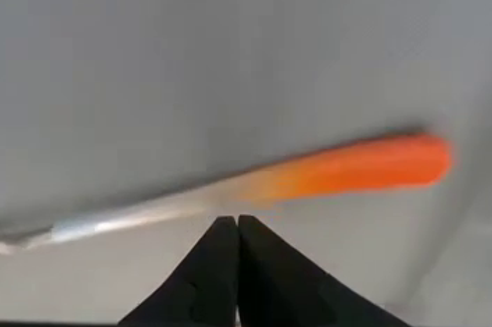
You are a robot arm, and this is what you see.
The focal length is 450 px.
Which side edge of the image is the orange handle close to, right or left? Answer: Right.
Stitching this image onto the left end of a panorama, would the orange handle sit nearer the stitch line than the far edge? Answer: Yes.
